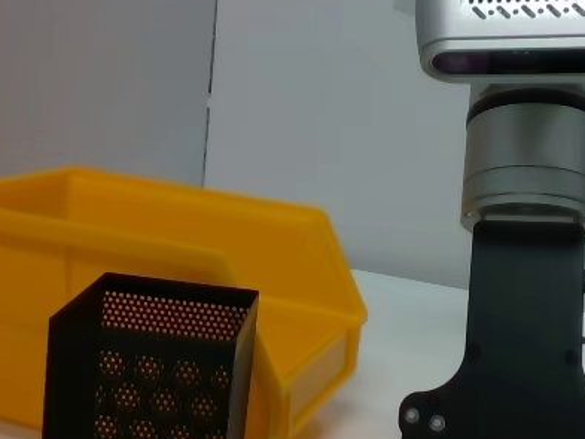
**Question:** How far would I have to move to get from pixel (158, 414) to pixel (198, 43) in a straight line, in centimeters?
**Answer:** 62 centimeters.

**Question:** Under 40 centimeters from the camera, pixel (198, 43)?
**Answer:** No.

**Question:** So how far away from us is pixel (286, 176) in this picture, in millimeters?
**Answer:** 941 millimeters.

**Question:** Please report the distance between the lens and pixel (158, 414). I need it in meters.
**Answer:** 0.35 meters.

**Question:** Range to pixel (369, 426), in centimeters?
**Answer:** 54 centimeters.

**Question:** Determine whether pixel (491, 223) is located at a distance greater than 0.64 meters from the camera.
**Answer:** No.

